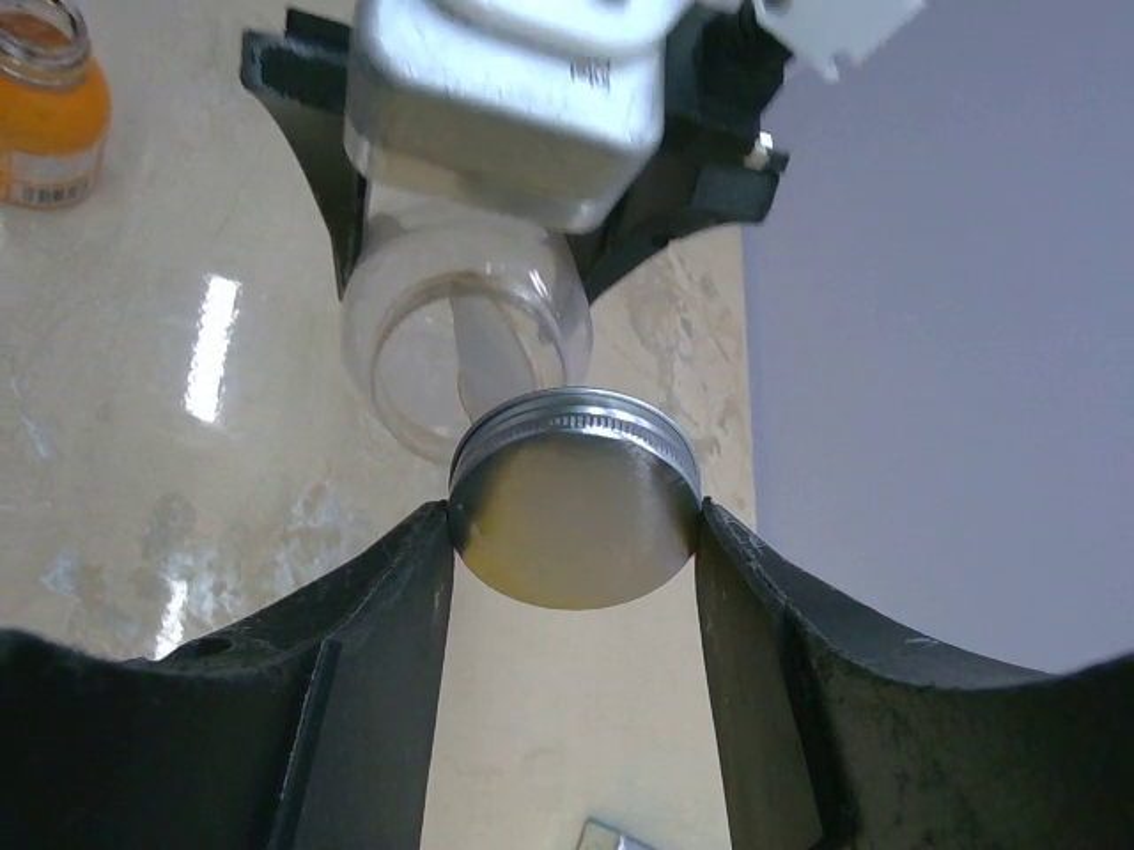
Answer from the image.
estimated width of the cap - 51 mm
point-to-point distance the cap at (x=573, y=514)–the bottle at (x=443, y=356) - 56 mm
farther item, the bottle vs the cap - The bottle
